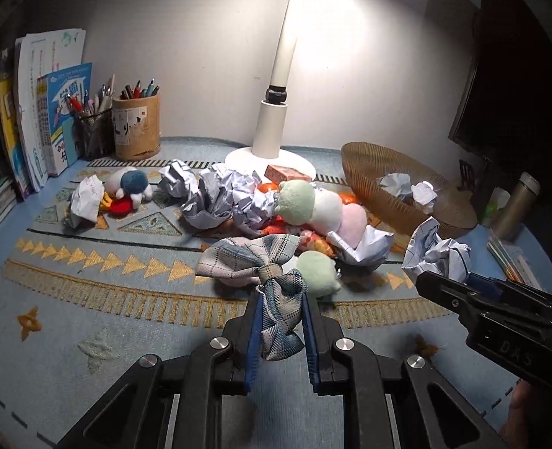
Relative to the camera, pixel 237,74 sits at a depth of 38.0cm.
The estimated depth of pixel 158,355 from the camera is 14.6cm.
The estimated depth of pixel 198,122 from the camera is 43.3cm.
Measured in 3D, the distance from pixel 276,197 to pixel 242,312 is 12.2cm.
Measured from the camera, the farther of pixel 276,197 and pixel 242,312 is pixel 276,197.
